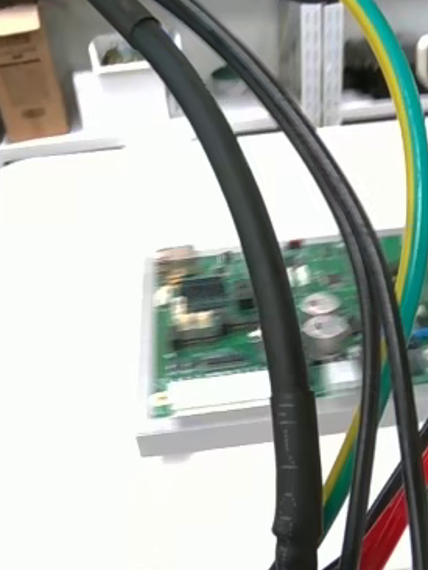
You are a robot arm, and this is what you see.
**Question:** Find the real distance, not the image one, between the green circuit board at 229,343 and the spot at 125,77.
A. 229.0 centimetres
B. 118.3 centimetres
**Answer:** A

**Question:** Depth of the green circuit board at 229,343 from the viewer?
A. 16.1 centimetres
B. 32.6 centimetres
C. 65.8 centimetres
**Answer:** B

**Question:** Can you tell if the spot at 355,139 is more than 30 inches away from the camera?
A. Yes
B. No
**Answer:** A

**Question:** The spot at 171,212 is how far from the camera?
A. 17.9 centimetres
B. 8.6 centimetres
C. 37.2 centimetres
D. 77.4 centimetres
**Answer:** D

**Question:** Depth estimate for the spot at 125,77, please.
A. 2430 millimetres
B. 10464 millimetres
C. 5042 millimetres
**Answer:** A

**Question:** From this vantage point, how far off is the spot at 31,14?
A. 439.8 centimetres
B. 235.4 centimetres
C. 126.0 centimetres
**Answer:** B

